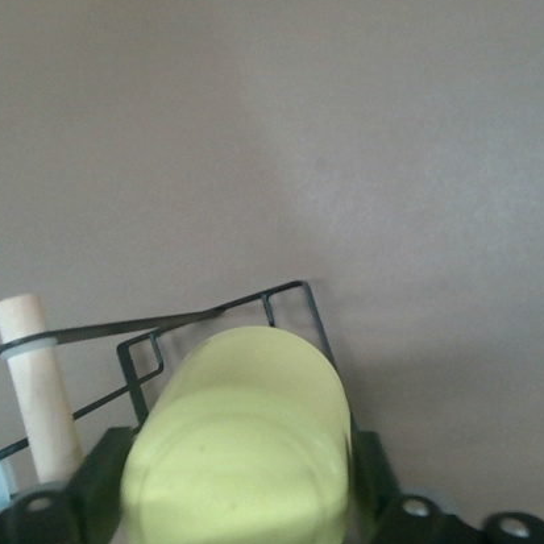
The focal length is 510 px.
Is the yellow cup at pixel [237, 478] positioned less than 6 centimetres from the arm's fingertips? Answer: Yes
